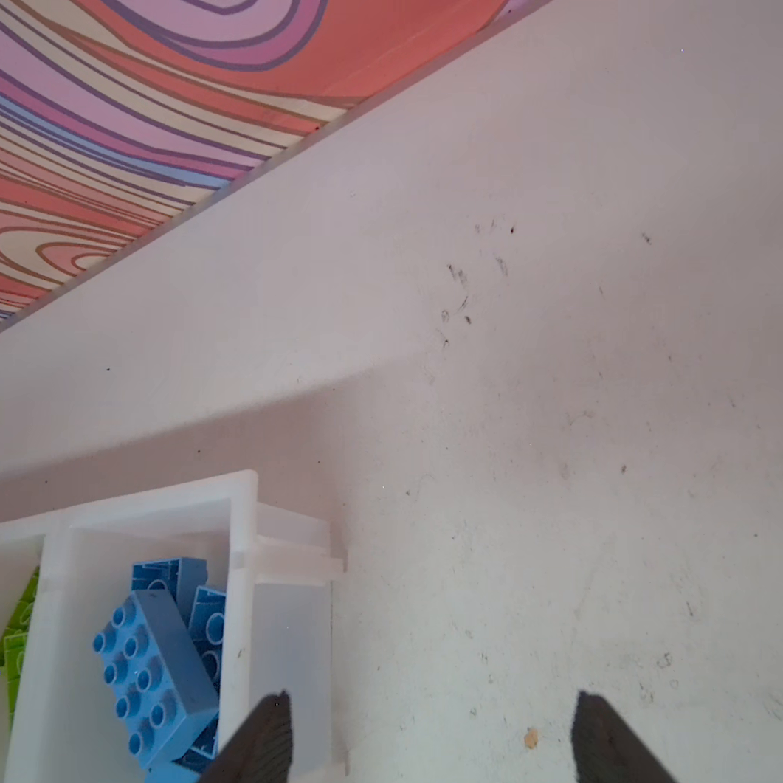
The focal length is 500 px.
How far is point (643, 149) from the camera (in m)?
0.27
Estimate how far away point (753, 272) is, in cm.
22.7
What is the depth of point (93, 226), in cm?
45.4
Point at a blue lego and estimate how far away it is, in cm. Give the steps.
Position in the image: (154, 674)
Edges: (113, 691), (199, 657)
Apparent size = √((199 − 113)² + (691 − 657)²) = 92 px
True size ≈ 3.8 cm
Depth = focal length × true size ÷ apparent size = 500 × 3.8 ÷ 92 = 20.7 cm
